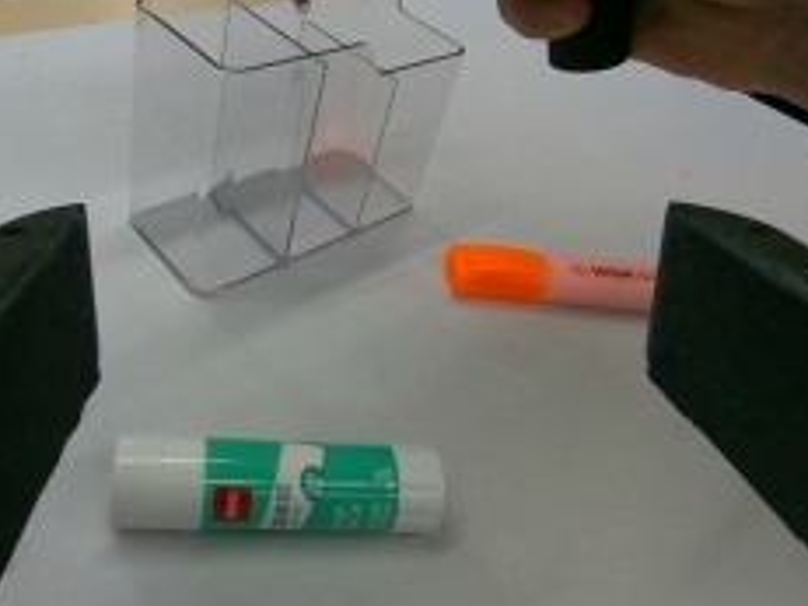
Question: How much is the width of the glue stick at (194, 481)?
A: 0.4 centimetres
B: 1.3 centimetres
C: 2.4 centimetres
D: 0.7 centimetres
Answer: C

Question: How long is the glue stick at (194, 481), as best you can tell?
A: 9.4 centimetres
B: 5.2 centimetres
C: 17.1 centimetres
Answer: A

